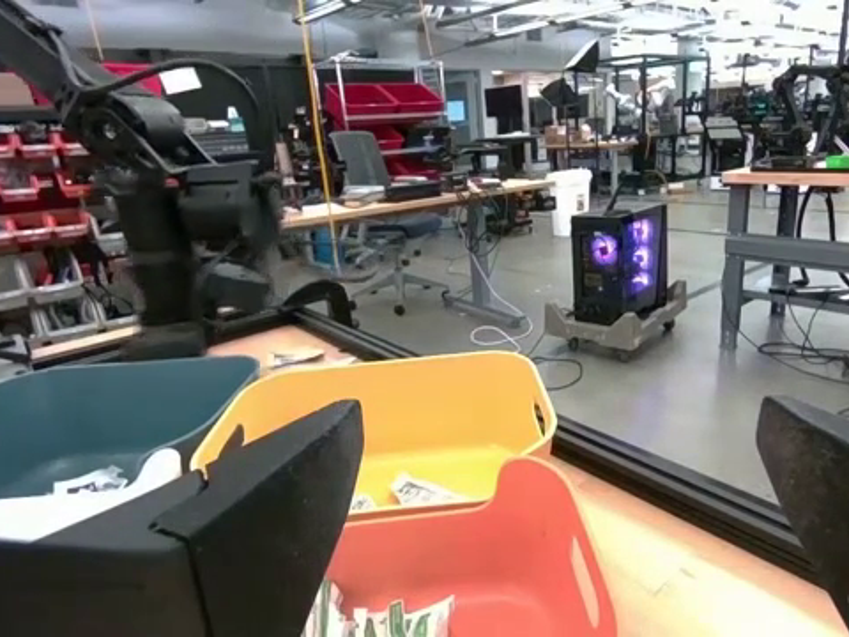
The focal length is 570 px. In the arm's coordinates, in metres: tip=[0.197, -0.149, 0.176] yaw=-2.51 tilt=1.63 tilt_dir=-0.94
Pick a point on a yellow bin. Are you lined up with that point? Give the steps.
Yellow bin: at (451, 406)
Spot straight below the gripper: below the picture
Offset right in the picture ≈ -0.060 m
Offset up in the picture ≈ 0.302 m
Picture right, in the arm's axes = (cos(yaw), sin(yaw)) = (cos(-2.51), sin(-2.51)) = (-0.807, -0.590)
Picture up, in the arm's axes = (-sin(yaw), cos(yaw)) = (0.590, -0.807)
Move = offset right × picture right + offset up × picture up = -0.060 × (-0.807, -0.590) + 0.302 × (0.590, -0.807) = (0.227, -0.208) m
Goal = tip + move = (0.197, -0.149) + (0.227, -0.208) = (0.424, -0.357) m
Length of the move = √(0.227² + (-0.208)²) = 0.308 m
Lined up (within 0.02 m)? 0.308 ≥ 0.02, so no
